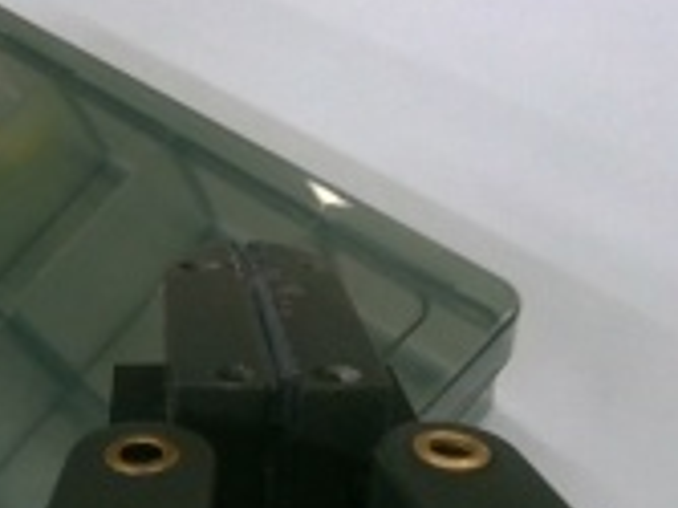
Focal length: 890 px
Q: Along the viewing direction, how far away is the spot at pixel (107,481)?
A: 68 mm
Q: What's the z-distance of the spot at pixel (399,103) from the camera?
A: 275 mm
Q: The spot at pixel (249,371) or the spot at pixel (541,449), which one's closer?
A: the spot at pixel (249,371)
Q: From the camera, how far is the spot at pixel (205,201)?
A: 236 mm
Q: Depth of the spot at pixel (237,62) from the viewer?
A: 295 mm
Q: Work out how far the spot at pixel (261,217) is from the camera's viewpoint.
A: 228 mm
